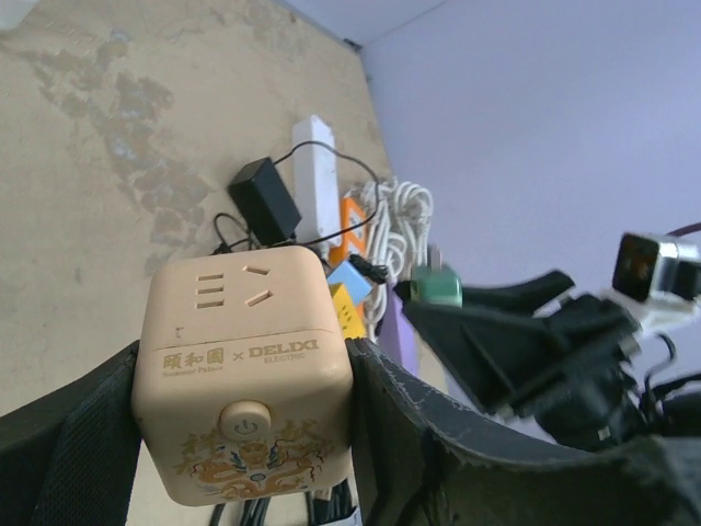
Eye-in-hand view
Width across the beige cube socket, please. 5.4 cm.
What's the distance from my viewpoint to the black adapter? 43.4 cm.
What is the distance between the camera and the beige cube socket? 11.6 cm.
